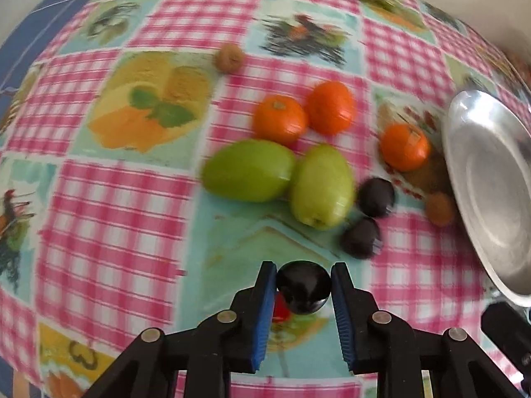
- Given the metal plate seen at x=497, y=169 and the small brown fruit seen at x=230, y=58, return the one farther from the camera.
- The metal plate sits farther back.
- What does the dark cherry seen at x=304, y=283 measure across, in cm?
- Something like 2.4 cm.
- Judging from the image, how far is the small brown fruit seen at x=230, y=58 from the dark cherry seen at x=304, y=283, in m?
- Close to 0.165 m.
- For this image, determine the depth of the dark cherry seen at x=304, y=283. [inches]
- Estimated at 4.3 in.
